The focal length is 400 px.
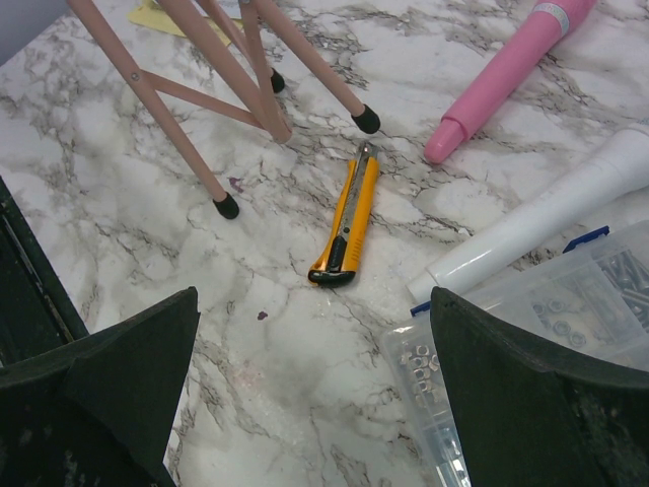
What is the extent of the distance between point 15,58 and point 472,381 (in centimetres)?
82.7

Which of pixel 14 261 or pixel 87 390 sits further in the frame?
pixel 14 261

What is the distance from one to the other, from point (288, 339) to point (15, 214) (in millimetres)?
405

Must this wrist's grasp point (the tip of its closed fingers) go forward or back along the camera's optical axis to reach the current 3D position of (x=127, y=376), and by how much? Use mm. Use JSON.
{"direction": "back", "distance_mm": 52}

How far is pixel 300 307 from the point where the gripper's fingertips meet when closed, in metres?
0.200

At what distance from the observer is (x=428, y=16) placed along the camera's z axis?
1.438 ft

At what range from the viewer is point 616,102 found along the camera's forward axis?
1.125 feet

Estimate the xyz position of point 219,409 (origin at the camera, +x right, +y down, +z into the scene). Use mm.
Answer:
(-90, 136, 329)

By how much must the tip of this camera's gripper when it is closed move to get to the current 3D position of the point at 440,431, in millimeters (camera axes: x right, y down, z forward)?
(84, 108, 124)

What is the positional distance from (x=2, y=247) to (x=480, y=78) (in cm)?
56.0

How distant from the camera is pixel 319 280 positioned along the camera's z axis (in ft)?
1.097

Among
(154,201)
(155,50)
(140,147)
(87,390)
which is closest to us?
(87,390)

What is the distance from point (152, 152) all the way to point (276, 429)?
1.121ft

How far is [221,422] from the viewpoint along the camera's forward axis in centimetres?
32.5

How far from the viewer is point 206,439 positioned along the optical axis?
12.71 inches

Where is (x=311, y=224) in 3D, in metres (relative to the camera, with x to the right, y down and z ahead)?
(-0.015, -0.020, 0.374)

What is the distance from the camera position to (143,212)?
0.435 m

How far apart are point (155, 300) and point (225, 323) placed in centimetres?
8.3

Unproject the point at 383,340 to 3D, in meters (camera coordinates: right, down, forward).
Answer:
(0.044, 0.074, 0.315)

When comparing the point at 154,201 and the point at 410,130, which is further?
the point at 154,201

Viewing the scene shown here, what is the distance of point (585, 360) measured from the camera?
0.260 ft

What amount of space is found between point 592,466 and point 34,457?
0.301ft

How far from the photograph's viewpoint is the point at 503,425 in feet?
0.286

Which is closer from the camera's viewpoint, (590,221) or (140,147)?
(590,221)

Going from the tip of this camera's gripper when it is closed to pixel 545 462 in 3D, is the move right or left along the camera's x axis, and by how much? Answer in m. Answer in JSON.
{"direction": "right", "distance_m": 0.045}

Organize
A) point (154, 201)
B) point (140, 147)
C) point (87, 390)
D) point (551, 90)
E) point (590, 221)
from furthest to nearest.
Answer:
point (140, 147) > point (154, 201) > point (551, 90) > point (590, 221) > point (87, 390)

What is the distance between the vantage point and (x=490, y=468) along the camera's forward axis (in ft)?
0.311
